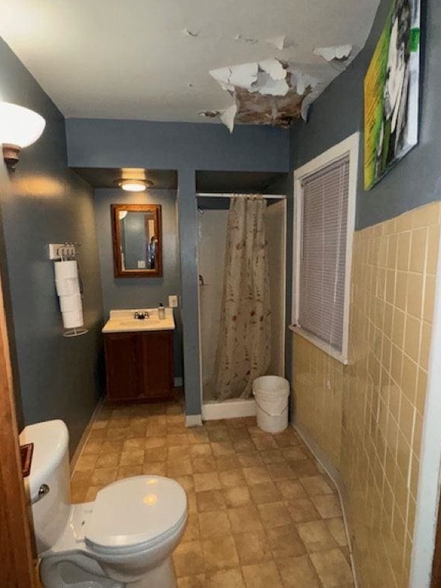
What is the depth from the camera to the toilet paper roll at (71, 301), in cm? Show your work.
Edge pixels: (59, 304), (82, 301)
Real span across the view ≈ 13.9 cm
Apparent span = √((82 - 59)² + (304 - 301)²) = 23 px
Focal length ≈ 310 px
Distance from the camera = focal length · real span / apparent span = 310 · 13.9 / 23 = 187.3 cm
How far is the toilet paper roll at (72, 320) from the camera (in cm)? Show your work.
Edge pixels: (62, 320), (83, 320)
Real span across the view ≈ 13.2 cm
Apparent span = 83 - 62 = 21 px
Distance from the camera = focal length · real span / apparent span = 310 · 13.2 / 21 = 194.9 cm
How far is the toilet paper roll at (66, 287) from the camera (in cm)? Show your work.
Edge pixels: (56, 288), (79, 285)
Real span across the view ≈ 14.5 cm
Apparent span = √((79 - 56)² + (288 - 285)²) = 23 px
Distance from the camera = focal length · real span / apparent span = 310 · 14.5 / 23 = 195.4 cm
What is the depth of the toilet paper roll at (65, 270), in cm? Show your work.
Edge pixels: (54, 269), (77, 269)
Real span across the view ≈ 14.3 cm
Apparent span = 77 - 54 = 23 px
Distance from the camera = focal length · real span / apparent span = 310 · 14.3 / 23 = 192.7 cm
